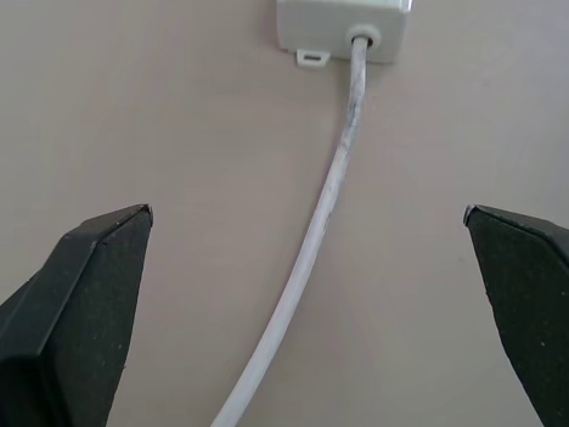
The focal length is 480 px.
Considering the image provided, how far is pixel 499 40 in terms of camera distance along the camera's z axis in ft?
0.760

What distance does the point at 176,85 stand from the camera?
8.82 inches

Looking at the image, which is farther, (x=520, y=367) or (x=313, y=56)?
(x=313, y=56)

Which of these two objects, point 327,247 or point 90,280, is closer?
point 90,280

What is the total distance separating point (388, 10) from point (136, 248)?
154mm

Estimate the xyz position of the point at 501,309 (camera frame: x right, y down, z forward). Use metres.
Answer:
(0.041, 0.018, 0.093)

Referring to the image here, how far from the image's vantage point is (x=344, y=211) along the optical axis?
0.628ft

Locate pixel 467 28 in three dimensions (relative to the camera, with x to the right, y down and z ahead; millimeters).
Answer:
(90, -92, 235)

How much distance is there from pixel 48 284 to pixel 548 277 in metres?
0.074

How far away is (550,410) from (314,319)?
0.318 feet

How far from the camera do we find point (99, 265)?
0.241 ft

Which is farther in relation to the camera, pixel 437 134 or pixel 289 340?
pixel 437 134

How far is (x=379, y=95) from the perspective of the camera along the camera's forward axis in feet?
0.716

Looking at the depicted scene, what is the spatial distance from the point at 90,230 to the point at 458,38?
0.212 metres

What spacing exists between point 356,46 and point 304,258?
98 mm

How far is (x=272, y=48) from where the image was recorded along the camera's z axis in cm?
23.3

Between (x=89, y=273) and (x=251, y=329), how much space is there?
104mm

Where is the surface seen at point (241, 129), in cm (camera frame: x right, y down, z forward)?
(-1.9, -3.7, 21.2)

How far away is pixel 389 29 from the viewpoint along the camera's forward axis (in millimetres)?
203

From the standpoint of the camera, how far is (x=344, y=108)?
0.215 metres

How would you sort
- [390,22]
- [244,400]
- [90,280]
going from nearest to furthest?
1. [90,280]
2. [244,400]
3. [390,22]

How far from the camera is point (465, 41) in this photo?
232 mm

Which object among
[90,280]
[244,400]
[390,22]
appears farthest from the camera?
[390,22]
